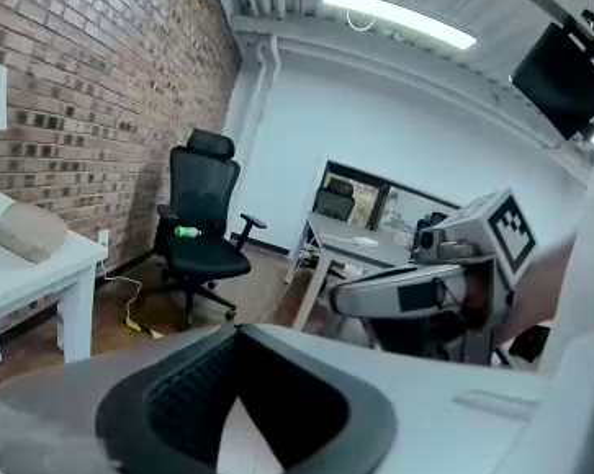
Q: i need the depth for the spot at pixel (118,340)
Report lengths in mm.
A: 1139 mm.
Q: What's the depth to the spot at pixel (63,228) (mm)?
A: 367 mm.
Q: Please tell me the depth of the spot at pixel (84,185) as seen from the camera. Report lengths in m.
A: 1.072 m.
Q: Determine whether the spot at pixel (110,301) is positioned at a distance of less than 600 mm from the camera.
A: No.
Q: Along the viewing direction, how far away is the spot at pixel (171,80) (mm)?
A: 1613 mm.
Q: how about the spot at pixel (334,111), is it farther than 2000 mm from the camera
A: Yes.
